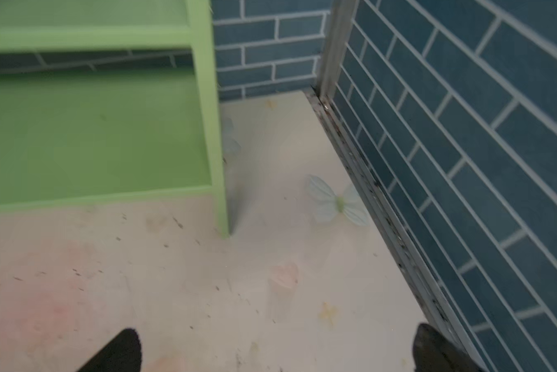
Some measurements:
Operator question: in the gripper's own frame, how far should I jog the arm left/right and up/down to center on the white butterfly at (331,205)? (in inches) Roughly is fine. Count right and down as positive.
[4, 5]
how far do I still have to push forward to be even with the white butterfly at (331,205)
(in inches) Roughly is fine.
12
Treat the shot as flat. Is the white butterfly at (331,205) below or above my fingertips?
above
